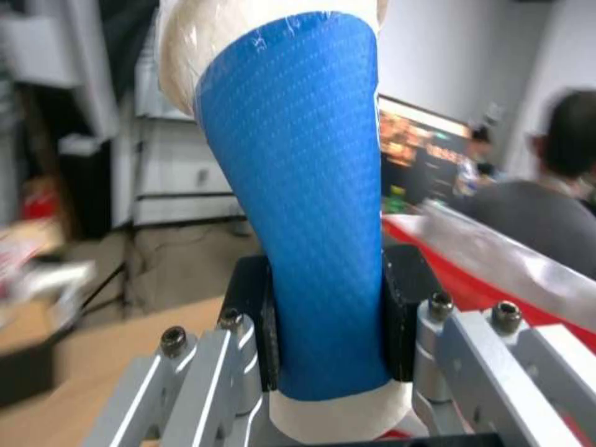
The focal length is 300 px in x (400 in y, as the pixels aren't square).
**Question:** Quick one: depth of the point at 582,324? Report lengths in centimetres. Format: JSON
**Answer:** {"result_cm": 31.2}

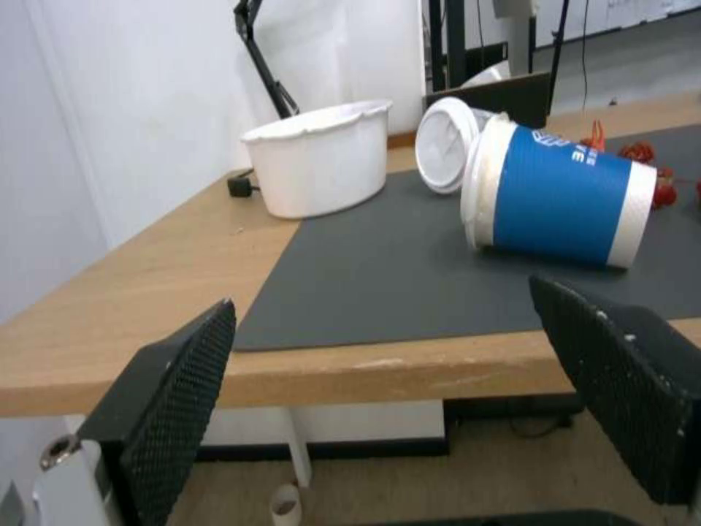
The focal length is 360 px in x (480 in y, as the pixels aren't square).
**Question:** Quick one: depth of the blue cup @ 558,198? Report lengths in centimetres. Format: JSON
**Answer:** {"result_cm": 25.4}

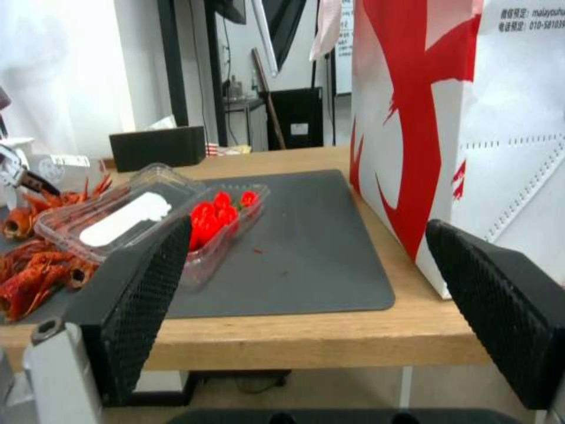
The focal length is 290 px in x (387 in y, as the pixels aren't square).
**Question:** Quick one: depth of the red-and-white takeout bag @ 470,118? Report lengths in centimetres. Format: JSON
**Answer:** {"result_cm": 22.7}

